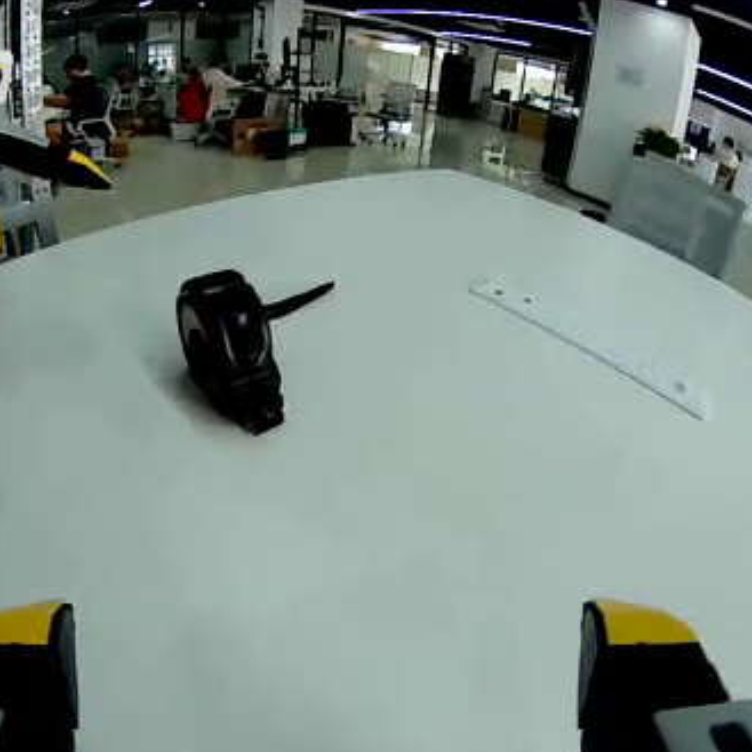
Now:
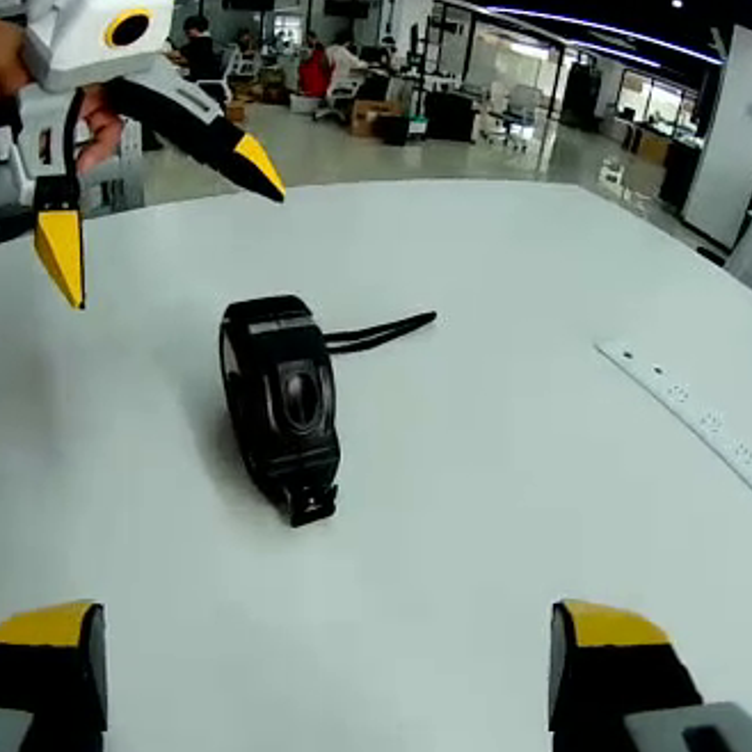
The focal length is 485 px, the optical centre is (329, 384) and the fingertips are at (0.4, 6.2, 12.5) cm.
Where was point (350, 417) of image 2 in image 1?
[283, 358]
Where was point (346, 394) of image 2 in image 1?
[278, 340]
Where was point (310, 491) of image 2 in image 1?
[264, 405]
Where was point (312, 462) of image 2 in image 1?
[262, 382]
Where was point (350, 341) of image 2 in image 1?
[270, 310]
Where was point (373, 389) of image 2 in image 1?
[295, 345]
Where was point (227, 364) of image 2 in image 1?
[186, 324]
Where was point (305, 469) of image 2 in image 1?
[258, 387]
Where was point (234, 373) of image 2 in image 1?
[194, 329]
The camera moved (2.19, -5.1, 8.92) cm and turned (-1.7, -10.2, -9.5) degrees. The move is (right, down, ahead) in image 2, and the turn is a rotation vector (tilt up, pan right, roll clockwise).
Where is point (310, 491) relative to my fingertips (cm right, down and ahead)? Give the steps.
Same point in image 1: (264, 405)
Lens distortion: small
With the camera's turn undone = (264, 405) rotated by (1.7, 10.2, 9.5) degrees = (349, 387)
Parallax in y = 387 - 491 = -104 px
Pixels from centre = 387 - 384 = 3 px
Depth = (focal length · move down - pixels from centre · move ahead) / parallax = (485 · (-5.1) - 3 · 8.92) / (-104) = (-2473.5 - 26.76) / (-104) = -2500.26 / (-104) = 24.0 cm
Right of the camera = (x - centre x) · depth / focal length = (310 - 329) · 24.0 / 485 = -0.9 cm
Down from the camera = (y - centre y) · depth / focal length = (491 - 384) · 24.0 / 485 = 5.3 cm
Offset = (right, down, depth) - fingertips = (-0.9, 5.3, 24.0) - (0.4, 6.2, 12.5) = (-1.3, -0.9, 11.5) cm
Would the fingertips close on that exact spot? no
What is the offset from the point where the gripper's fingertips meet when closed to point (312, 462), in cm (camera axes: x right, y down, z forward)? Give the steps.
Same point in image 1: (262, 382)
Lens distortion: small
With the camera's turn undone = (262, 382) rotated by (1.7, 10.2, 9.5) degrees = (351, 364)
Parallax in y = 364 - 462 = -98 px
Pixels from centre = 364 - 384 = -20 px
Depth = (focal length · move down - pixels from centre · move ahead) / parallax = (485 · (-5.1) - (-20) · 8.92) / (-98) = (-2473.5 - (-178.4)) / (-98) = -2295.1 / (-98) = 23.4 cm
Right of the camera = (x - centre x) · depth / focal length = (312 - 329) · 23.4 / 485 = -0.8 cm
Down from the camera = (y - centre y) · depth / focal length = (462 - 384) · 23.4 / 485 = 3.8 cm
Offset = (right, down, depth) - fingertips = (-0.8, 3.8, 23.4) - (0.4, 6.2, 12.5) = (-1.2, -2.4, 10.9) cm
Would the fingertips close on that exact spot? no
